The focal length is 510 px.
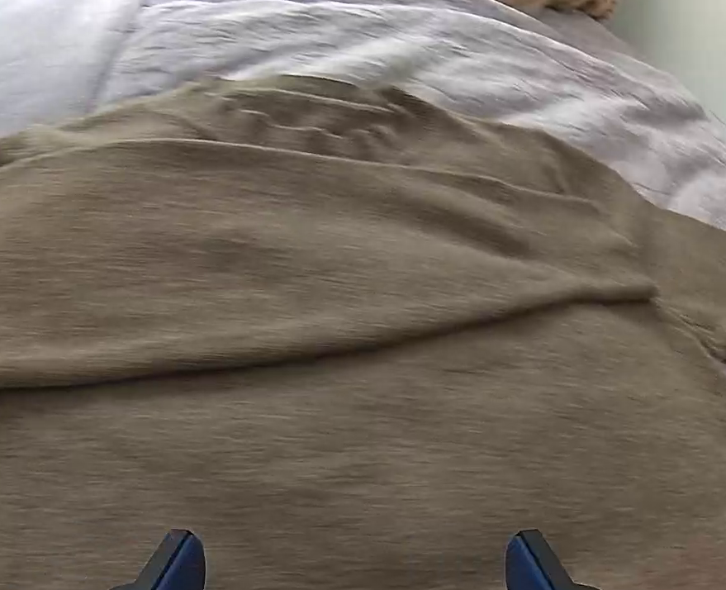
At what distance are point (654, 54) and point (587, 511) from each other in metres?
1.680

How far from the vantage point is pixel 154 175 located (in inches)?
9.01

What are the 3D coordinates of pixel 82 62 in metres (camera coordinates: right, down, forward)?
(-0.205, -0.188, 0.316)

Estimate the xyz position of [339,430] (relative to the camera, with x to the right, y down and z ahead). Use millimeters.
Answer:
(-8, 46, 167)

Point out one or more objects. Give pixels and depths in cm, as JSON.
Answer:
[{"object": "lilac bed", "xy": [350, 30], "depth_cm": 38.5}]

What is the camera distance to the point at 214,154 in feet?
0.808

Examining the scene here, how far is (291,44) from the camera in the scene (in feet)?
1.174

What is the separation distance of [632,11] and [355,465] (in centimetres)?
183.3

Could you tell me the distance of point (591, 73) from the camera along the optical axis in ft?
1.437

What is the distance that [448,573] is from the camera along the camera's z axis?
13.9 cm

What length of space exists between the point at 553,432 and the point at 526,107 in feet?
0.931

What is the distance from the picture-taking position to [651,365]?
0.222 metres

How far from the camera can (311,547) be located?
138 mm

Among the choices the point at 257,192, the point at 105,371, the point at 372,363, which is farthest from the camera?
the point at 257,192

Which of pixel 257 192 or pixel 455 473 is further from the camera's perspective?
pixel 257 192

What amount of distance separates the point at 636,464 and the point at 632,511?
0.022 m

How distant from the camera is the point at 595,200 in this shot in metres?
0.313

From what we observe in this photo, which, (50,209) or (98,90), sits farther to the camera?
(98,90)
